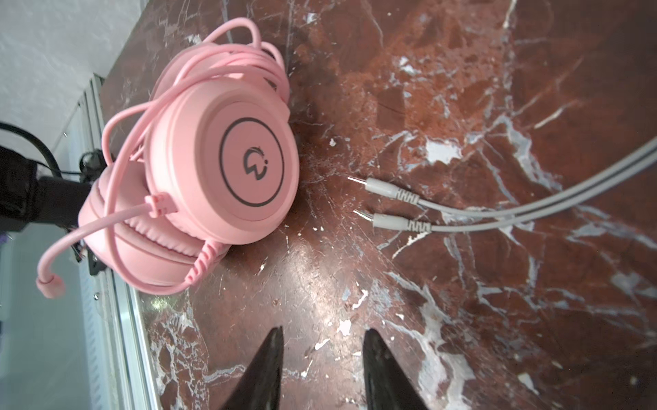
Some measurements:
Operator: Would the horizontal pixel coordinate of the centre be smaller than that of the pink headphones?
A. no
B. yes
Robot: A
Operator: Which direction in the camera image, right or left, would you advise sending the gripper so it ends up farther from the pink headphones?
A. left
B. right
Robot: B
Operator: If a tag for the gripper must sit beside it facing the black-ringed W-like emblem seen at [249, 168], should it go on the gripper's right or left side?
A. right
B. left
Robot: B
Operator: Swiping the black-ringed W-like emblem away from the gripper: left or right, from the camera's view?
A. left
B. right
Robot: A
